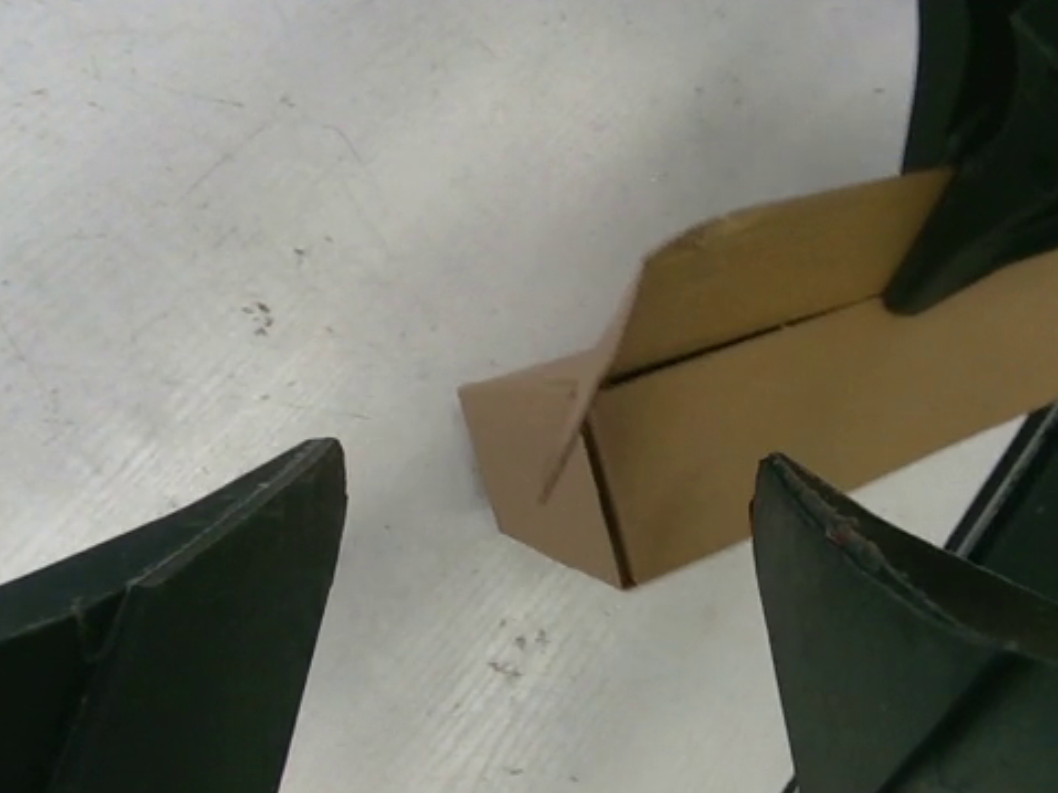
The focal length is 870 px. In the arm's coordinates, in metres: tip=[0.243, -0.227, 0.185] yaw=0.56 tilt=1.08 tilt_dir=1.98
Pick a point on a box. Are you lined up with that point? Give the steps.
Box: pixel (752, 345)
Where the gripper would land if lowered straight down: (434, 495)
Offset right in the picture ≈ 0.063 m
Offset up in the picture ≈ 0.035 m
Picture right, in the arm's axes = (cos(yaw), sin(yaw)) = (cos(0.56), sin(0.56)) = (0.847, 0.531)
Picture up, in the arm's axes = (-sin(yaw), cos(yaw)) = (-0.531, 0.847)
Move = offset right × picture right + offset up × picture up = 0.063 × (0.847, 0.531) + 0.035 × (-0.531, 0.847) = (0.035, 0.063) m
Goal = tip + move = (0.243, -0.227) + (0.035, 0.063) = (0.278, -0.164) m
Distance to move = √(0.035² + 0.063²) = 0.072 m
Lined up (within 0.02 m)? 0.072 ≥ 0.02, so no
